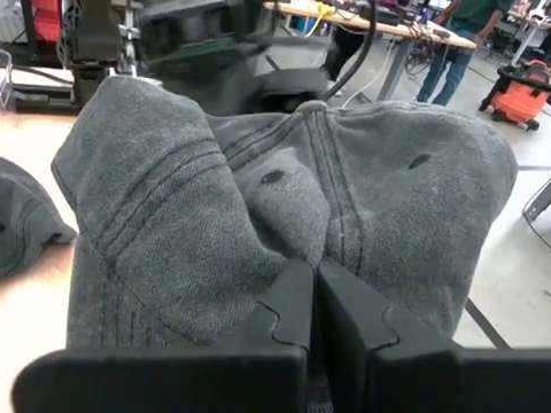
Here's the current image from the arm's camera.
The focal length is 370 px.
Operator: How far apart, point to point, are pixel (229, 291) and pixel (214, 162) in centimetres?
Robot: 4.0 cm
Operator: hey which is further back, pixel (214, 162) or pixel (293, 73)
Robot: pixel (293, 73)
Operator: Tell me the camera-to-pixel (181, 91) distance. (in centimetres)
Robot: 22.0 cm
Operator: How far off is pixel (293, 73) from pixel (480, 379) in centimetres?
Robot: 21.2 cm
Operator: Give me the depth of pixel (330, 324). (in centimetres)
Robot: 8.3 cm
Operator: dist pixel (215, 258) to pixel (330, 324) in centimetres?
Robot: 3.9 cm
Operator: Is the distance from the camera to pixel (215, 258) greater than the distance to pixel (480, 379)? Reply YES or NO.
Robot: YES
